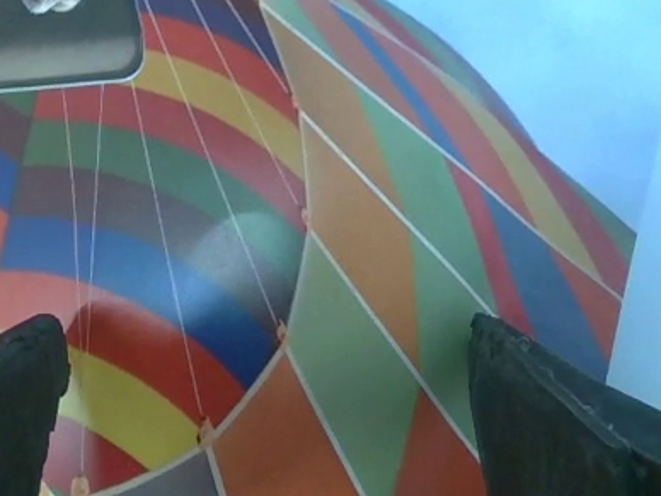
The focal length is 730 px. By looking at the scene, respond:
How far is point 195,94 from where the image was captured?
0.15 metres

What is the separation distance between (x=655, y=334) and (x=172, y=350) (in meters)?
0.10

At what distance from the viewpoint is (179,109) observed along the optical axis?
0.15 meters

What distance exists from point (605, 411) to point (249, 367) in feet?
0.25

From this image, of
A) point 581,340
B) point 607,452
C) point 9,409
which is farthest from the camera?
point 581,340

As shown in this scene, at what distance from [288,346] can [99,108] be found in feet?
0.21

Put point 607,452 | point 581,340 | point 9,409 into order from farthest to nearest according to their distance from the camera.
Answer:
point 581,340
point 9,409
point 607,452

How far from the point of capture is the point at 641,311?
0.482 ft

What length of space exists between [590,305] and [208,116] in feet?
0.28

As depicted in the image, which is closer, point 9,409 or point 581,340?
point 9,409

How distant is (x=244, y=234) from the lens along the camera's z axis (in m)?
0.15

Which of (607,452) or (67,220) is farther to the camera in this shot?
(67,220)

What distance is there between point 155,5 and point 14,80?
0.115 ft

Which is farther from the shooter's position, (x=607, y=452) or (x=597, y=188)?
(x=597, y=188)

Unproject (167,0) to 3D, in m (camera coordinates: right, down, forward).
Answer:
(-0.035, -0.052, 0.153)

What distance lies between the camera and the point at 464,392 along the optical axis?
0.15 metres

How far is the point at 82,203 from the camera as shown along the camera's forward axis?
0.15 metres

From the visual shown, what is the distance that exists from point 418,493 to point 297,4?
10.2 centimetres

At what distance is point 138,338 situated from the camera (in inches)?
5.95

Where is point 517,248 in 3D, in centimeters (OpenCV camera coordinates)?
(3.7, 0.0, 14.8)

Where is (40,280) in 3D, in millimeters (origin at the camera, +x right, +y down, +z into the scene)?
(-62, 7, 153)

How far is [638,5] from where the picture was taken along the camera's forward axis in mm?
147

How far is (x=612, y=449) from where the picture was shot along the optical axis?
8.4 cm
